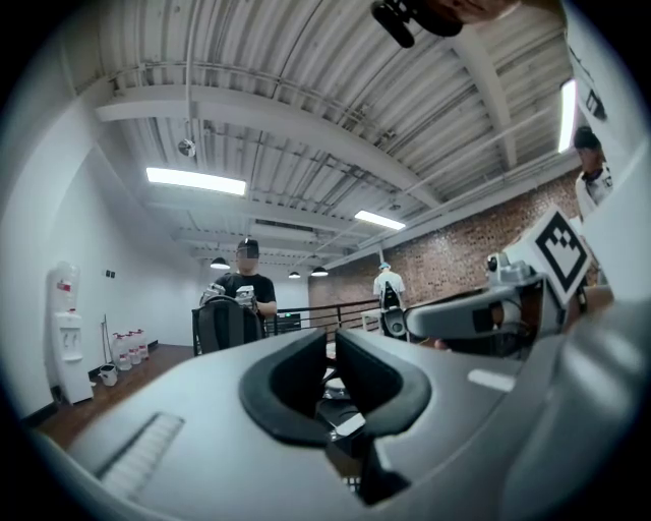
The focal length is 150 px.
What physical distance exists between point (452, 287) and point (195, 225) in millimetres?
6234

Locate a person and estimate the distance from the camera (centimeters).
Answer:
(261, 287), 106.8 centimeters

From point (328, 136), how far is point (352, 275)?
14.689ft

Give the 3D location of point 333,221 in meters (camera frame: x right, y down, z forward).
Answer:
(0.163, -0.799, 3.539)

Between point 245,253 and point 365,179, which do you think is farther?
point 365,179

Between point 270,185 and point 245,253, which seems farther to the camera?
point 270,185

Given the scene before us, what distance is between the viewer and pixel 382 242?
4.353 m

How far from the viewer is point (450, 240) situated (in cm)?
279.4

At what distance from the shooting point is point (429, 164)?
6.468 feet

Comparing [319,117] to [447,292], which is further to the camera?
[447,292]

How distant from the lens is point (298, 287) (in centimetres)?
551.0

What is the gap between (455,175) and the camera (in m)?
2.127

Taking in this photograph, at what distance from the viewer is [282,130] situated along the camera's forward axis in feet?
3.838

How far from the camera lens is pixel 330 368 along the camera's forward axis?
1.942ft

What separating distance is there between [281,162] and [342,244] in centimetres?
327.8

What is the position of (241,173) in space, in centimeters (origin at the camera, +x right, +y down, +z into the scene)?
(-129.4, -125.3, 200.9)

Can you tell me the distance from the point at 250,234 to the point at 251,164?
2607mm

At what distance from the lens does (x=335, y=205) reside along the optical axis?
122.98 inches
